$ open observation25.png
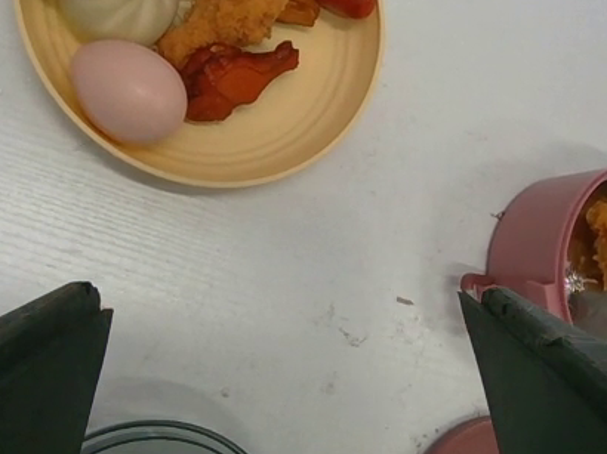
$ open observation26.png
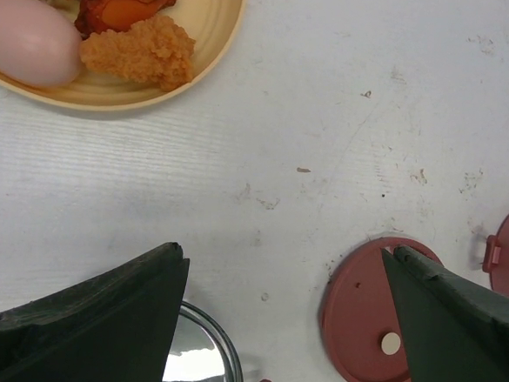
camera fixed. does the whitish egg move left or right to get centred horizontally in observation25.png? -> right
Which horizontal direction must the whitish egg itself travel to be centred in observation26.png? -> right
